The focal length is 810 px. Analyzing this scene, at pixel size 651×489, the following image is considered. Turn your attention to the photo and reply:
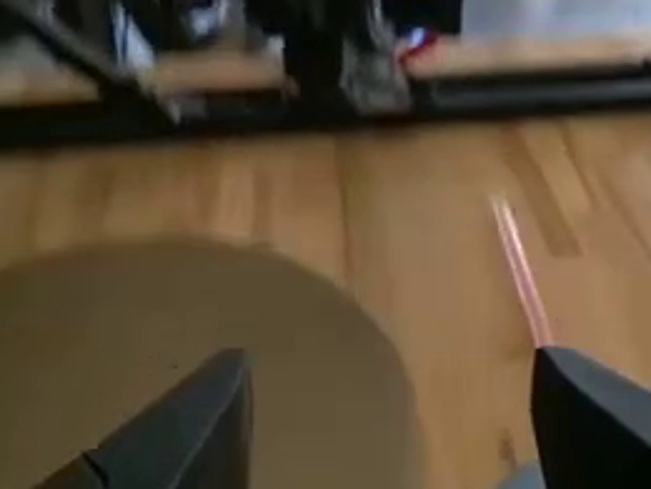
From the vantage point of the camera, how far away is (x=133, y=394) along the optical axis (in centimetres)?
48.8

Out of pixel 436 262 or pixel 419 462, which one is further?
pixel 436 262

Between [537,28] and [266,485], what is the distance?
277.9cm

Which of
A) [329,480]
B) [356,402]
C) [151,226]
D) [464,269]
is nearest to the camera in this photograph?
[329,480]

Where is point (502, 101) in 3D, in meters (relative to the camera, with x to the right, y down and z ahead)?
(0.159, -0.128, 0.731)

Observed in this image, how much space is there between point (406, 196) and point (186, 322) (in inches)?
8.22

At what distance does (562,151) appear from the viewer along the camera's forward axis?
0.690 metres

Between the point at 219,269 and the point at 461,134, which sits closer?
the point at 219,269

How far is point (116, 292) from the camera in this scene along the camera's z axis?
0.570m

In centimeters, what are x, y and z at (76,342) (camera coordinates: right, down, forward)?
(-16.1, 6.3, 52.8)

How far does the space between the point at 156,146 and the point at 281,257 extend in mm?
210

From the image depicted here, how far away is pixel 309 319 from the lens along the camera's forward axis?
21.05 inches

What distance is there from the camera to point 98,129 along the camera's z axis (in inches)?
28.91

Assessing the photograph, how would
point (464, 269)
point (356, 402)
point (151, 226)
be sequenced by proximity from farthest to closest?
point (151, 226), point (464, 269), point (356, 402)

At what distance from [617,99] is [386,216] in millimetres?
264

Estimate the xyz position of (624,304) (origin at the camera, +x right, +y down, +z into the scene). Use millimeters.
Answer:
(196, 39, 530)

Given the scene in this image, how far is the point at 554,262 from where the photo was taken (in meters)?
0.570

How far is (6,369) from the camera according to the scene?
51.1 cm

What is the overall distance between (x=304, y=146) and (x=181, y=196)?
12.3 cm

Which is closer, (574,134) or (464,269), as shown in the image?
(464,269)

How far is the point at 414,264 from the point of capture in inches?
22.70

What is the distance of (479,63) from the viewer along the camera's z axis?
0.801 m
